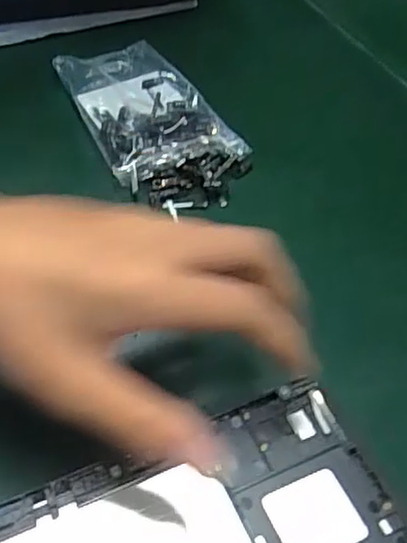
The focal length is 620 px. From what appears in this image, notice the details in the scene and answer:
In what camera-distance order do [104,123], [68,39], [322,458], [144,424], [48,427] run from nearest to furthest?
[144,424], [322,458], [48,427], [104,123], [68,39]

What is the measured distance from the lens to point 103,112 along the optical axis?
435 millimetres

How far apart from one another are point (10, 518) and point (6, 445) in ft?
0.189

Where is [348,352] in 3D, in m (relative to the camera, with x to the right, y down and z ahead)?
(0.073, 0.040, 0.342)

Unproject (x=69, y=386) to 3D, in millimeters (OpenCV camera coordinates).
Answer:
(-49, 41, 228)

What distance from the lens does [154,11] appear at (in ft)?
1.668

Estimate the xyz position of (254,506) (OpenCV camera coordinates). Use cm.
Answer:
(1.9, 9.2, 26.6)

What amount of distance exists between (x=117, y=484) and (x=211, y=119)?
10.07 inches

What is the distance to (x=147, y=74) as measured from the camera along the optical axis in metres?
0.470

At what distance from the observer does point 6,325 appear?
8.85 inches

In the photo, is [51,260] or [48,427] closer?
[51,260]

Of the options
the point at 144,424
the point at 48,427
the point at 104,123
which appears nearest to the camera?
the point at 144,424

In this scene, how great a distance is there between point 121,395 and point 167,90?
0.289 m

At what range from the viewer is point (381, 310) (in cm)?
35.4

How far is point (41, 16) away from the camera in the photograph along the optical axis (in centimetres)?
47.5

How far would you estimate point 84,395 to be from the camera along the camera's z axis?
0.228 meters

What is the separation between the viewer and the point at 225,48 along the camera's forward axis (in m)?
0.590

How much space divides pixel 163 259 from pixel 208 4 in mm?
416

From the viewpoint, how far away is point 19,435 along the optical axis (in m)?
0.305

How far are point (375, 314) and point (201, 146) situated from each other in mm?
150

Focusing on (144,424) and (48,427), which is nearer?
(144,424)

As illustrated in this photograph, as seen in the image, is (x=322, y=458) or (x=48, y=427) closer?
(x=322, y=458)

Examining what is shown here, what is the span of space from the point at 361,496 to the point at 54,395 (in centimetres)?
13.3
